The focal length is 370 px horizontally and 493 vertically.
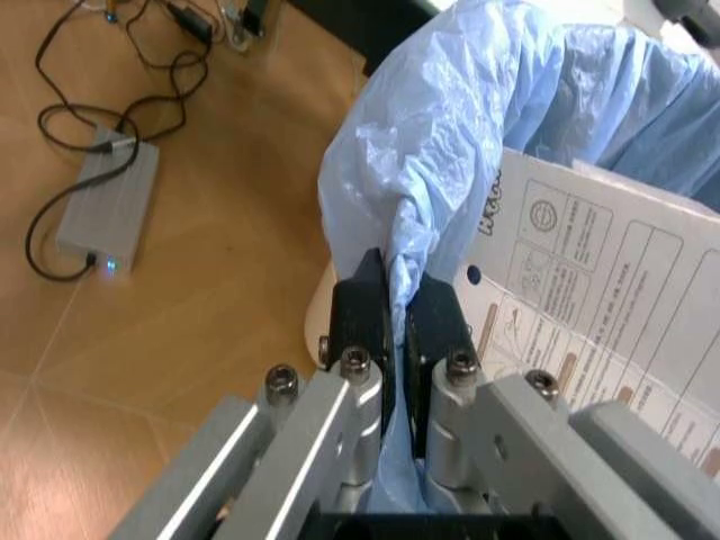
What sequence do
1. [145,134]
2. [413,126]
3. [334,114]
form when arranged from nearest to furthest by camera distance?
1. [413,126]
2. [145,134]
3. [334,114]

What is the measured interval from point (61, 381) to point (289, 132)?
31.98 inches

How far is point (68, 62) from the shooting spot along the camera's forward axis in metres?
0.943

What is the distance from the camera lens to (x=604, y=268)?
0.446 ft

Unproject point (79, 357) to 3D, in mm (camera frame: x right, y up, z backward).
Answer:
(-557, -126, -720)

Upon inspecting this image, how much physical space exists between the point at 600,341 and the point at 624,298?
0.052 ft

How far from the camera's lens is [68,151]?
85.7 cm

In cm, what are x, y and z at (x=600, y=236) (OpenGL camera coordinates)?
(9.0, 1.0, -13.5)

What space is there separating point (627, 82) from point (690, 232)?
0.155 feet

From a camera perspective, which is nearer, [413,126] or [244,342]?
[413,126]

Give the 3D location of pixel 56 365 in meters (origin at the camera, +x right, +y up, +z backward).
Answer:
(-0.584, -0.134, -0.699)

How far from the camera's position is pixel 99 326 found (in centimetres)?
75.5

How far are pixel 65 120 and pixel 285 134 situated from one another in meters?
0.579

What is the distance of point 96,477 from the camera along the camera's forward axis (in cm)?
66.4

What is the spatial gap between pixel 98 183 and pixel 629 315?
3.246 feet

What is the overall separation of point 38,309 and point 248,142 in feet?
2.027

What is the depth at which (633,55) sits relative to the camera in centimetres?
13.4

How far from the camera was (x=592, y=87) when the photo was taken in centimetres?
13.7

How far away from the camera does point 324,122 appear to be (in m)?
1.326

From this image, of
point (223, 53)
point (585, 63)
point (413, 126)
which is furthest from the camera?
point (223, 53)

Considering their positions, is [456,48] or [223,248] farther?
[223,248]

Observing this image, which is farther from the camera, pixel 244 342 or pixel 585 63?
pixel 244 342

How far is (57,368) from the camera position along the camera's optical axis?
2.289 feet
